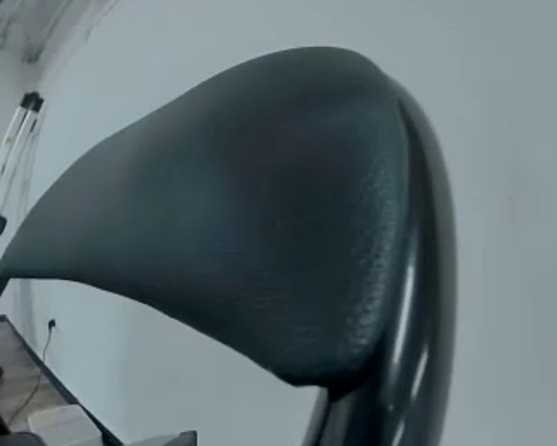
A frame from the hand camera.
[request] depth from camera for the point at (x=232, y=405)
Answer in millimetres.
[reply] 409 millimetres
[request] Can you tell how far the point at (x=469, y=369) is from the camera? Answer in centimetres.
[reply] 25.2 centimetres
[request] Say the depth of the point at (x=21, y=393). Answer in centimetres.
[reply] 69.4 centimetres
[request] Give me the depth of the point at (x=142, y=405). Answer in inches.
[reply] 20.3 inches
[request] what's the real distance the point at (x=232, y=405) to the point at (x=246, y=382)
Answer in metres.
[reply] 0.064 metres
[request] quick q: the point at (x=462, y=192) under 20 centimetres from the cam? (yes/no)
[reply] no
